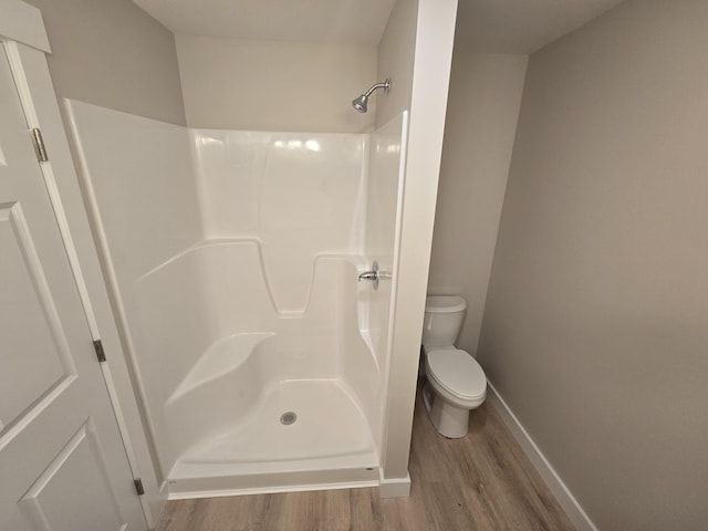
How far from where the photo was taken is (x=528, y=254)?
1.67 metres

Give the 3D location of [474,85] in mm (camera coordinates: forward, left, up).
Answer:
(1695, -697, 1043)

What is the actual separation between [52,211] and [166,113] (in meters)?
0.89

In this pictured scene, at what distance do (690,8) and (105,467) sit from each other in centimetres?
248

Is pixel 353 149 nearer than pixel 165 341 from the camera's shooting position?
No

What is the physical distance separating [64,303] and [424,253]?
1194 mm

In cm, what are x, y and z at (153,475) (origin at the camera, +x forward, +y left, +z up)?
(128, 88, -92)

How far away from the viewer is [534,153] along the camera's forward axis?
161cm

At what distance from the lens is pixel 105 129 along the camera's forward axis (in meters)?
1.05

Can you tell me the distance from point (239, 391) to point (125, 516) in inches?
26.4

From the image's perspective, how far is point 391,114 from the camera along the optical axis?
4.27ft

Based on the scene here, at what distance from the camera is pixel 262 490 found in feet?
4.72

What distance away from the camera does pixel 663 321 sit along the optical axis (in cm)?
100

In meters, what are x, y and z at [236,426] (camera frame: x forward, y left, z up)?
(1.71, 0.69, -0.94)

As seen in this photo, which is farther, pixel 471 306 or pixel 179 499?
pixel 471 306

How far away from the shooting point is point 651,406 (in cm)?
104

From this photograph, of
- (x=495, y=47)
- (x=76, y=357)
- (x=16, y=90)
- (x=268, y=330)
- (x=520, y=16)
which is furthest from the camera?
(x=268, y=330)

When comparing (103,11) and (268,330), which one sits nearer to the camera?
(103,11)

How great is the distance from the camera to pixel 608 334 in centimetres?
120

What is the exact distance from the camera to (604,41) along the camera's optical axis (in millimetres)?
1184

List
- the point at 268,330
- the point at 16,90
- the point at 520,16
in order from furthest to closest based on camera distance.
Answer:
1. the point at 268,330
2. the point at 520,16
3. the point at 16,90

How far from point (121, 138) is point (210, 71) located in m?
0.83

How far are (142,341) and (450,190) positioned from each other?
182 centimetres
